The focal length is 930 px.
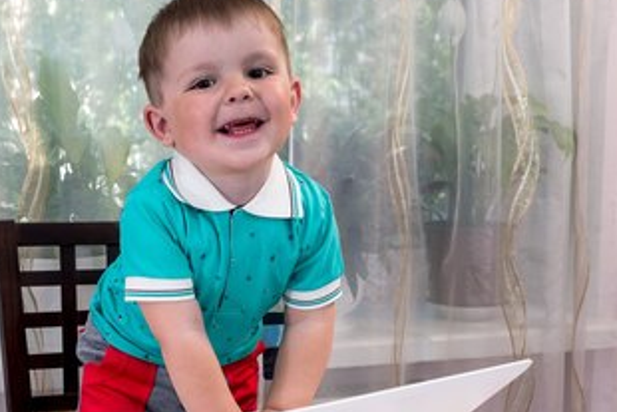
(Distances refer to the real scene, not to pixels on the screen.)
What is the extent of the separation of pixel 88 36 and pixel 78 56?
0.04m

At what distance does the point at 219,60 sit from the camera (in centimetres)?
111

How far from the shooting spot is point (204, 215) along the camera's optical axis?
3.76 ft

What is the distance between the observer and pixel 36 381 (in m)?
1.65

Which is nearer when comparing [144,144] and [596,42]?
[144,144]

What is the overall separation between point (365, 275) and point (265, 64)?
874 millimetres

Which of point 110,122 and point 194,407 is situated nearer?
point 194,407

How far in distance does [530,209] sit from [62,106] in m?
1.00

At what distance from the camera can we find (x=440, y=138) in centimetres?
197

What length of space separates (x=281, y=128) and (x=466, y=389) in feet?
1.41

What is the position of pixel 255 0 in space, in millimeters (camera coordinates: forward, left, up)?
(1169, 67, 254)

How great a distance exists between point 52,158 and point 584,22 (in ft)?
3.70

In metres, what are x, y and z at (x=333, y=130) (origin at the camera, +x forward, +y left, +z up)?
(1.89, -0.05, 0.15)

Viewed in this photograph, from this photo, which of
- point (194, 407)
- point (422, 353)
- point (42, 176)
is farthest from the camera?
point (422, 353)

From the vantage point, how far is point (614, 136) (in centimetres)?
210

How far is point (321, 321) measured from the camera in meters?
1.21

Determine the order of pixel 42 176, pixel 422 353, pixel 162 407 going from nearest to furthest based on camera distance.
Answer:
1. pixel 162 407
2. pixel 42 176
3. pixel 422 353

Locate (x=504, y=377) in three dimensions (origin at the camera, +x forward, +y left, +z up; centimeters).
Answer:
(88, -18, -16)

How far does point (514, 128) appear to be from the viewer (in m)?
1.99

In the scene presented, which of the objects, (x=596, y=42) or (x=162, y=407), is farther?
(x=596, y=42)

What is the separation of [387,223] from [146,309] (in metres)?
0.92

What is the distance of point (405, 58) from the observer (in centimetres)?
189

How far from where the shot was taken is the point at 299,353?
1179mm
